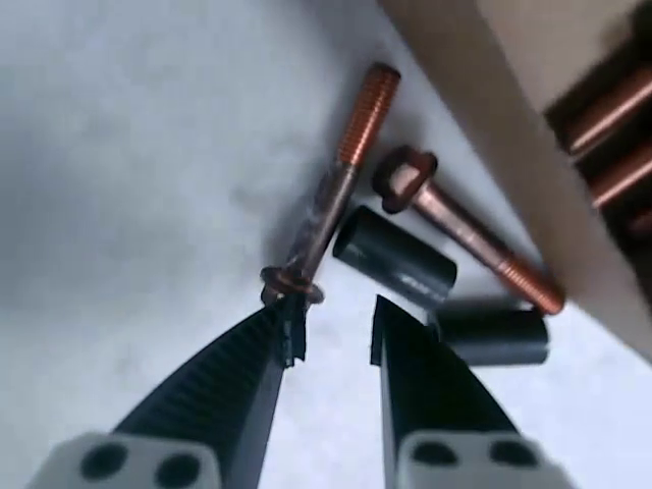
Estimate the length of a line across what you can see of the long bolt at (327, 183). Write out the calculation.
Physical span ≈ 6.4 cm
Opposite edges: (289, 292), (365, 77)
Span in the image = √((365 − 289)² + (292 − 77)²) = 228 px
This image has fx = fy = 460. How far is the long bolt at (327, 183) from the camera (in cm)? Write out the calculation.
Distance from the camera = focal length × physical span ÷ span in the image = 460 × 6.4 ÷ 228 = 12.9 cm
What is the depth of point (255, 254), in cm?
14.7
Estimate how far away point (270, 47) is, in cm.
13.0
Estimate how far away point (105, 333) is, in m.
0.15
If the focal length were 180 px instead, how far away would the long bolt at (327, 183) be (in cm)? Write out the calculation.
Distance from the camera = focal length × physical span ÷ span in the image = 180 × 6.4 ÷ 228 = 5.1 cm
